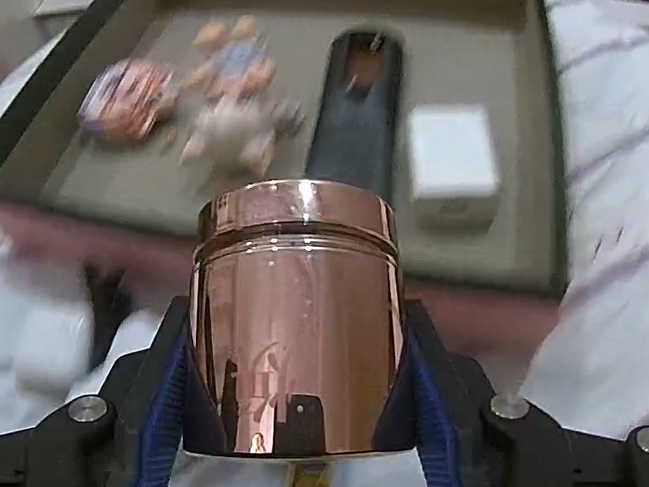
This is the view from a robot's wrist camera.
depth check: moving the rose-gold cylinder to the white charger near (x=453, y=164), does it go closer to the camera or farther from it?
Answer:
Farther
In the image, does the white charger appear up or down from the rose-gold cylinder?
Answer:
Up
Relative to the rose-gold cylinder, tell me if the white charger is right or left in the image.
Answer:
Right
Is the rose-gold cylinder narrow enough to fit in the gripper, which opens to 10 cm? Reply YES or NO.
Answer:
YES
